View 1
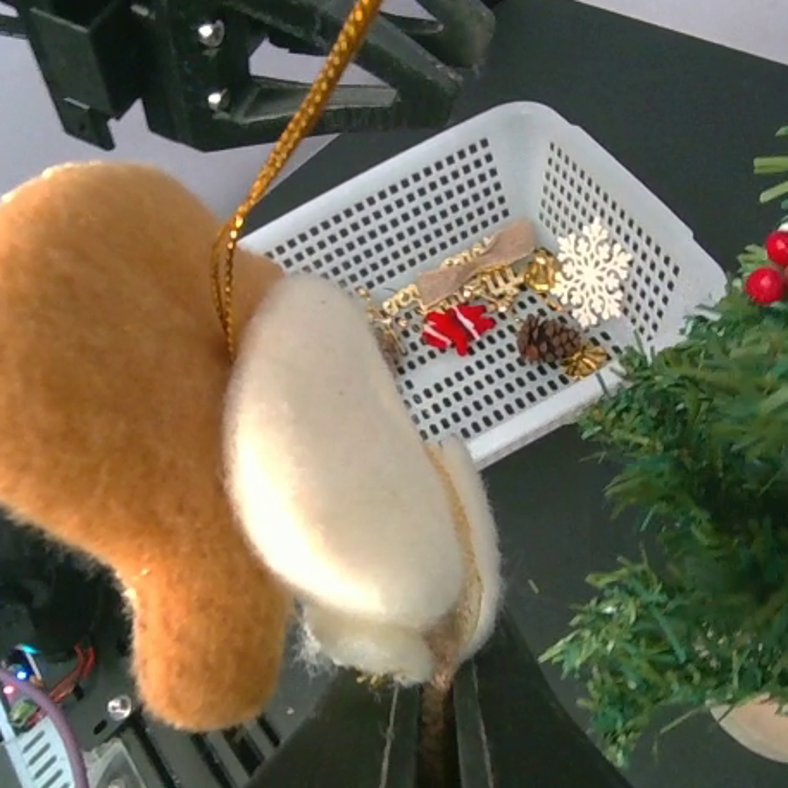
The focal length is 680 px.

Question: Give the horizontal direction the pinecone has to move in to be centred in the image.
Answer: left

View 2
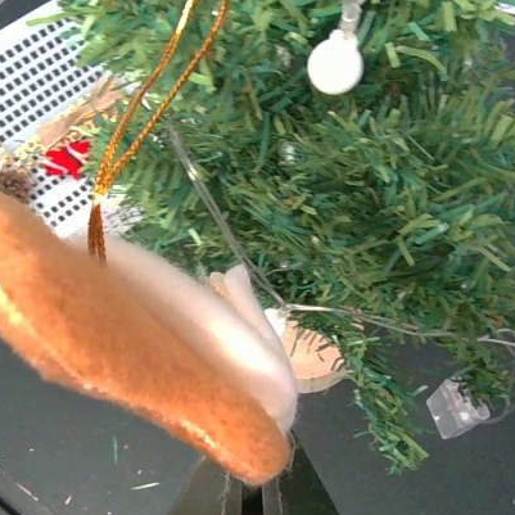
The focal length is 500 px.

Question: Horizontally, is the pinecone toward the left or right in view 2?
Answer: left

